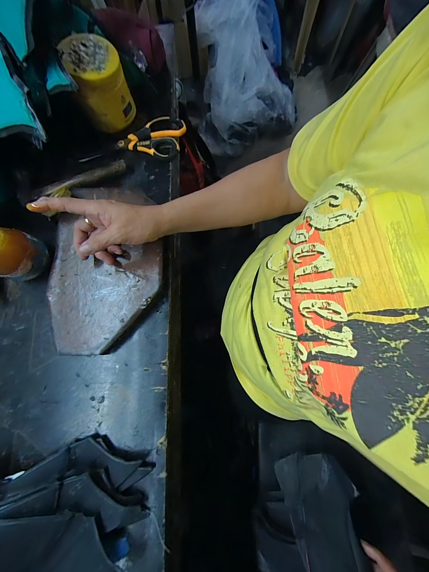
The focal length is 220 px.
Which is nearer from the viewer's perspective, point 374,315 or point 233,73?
point 374,315

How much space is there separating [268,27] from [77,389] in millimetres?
1833

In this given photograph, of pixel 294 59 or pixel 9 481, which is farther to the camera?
pixel 294 59

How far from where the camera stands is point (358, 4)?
100.0 cm

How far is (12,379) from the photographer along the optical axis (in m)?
0.330

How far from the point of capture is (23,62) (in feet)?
0.991

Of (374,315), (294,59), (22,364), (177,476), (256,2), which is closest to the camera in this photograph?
(374,315)

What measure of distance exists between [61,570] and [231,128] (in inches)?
58.88

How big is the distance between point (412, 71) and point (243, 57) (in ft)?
4.605

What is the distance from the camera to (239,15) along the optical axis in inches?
41.38

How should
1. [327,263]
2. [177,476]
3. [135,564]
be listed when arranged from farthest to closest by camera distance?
1. [177,476]
2. [135,564]
3. [327,263]

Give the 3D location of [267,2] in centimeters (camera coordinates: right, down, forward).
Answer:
(26.4, -141.6, 109.2)

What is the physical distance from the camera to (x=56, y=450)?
0.304 metres

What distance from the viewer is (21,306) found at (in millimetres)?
357

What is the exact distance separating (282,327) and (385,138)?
19.1 centimetres

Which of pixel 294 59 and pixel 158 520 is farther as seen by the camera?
pixel 294 59

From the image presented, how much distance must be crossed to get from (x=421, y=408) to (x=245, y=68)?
60.37 inches

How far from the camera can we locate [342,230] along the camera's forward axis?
0.184m

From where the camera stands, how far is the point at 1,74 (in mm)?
299

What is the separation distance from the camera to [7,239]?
30.3 centimetres

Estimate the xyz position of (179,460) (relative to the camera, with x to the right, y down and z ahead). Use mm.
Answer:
(-141, 706, 907)

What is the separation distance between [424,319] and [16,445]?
0.487 m

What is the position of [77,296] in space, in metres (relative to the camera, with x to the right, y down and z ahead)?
(-0.207, 0.016, 0.338)
